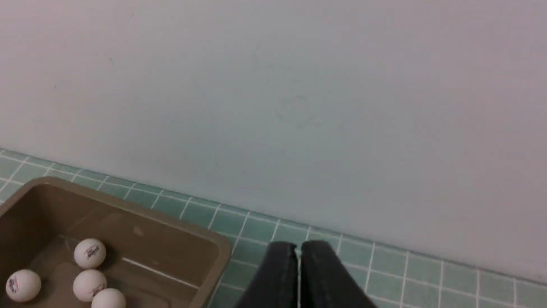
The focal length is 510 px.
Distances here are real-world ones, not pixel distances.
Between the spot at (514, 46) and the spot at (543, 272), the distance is 0.361 metres.
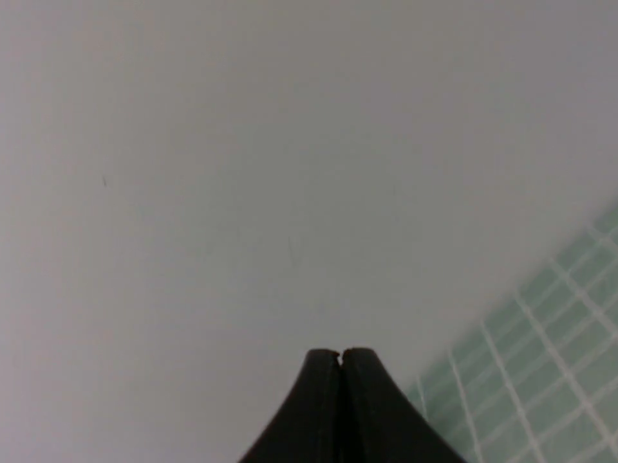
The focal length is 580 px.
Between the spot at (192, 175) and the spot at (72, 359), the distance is 0.248 metres.
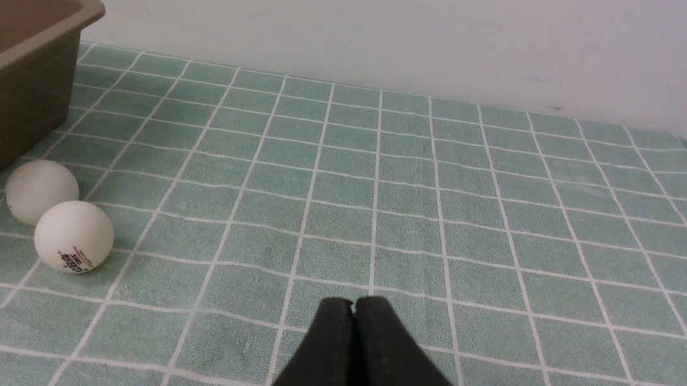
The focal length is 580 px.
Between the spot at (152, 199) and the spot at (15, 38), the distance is 0.180 metres.
